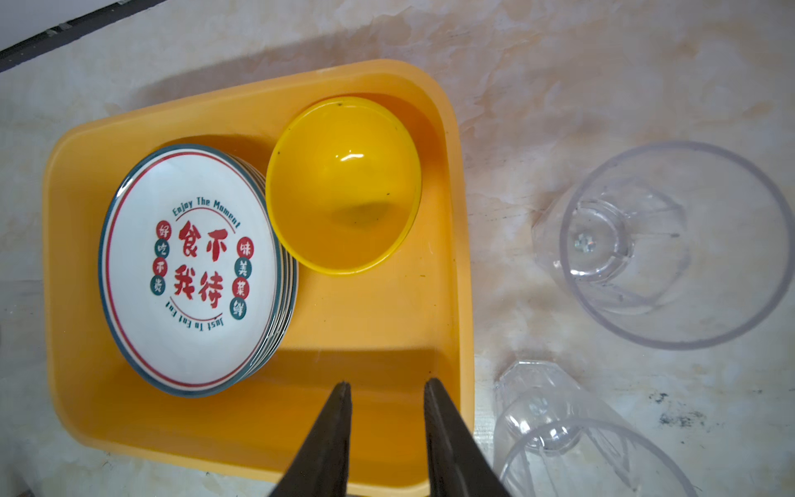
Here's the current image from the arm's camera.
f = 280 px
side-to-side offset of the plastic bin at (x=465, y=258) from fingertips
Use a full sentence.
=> Taken left-right from the claw, the plastic bin at (x=465, y=258) is located 4.5 centimeters to the right.
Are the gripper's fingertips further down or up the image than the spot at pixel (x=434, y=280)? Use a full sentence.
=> The gripper's fingertips are further down in the image.
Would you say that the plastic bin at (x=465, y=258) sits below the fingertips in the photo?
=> No.
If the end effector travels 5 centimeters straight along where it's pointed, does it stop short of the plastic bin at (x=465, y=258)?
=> yes
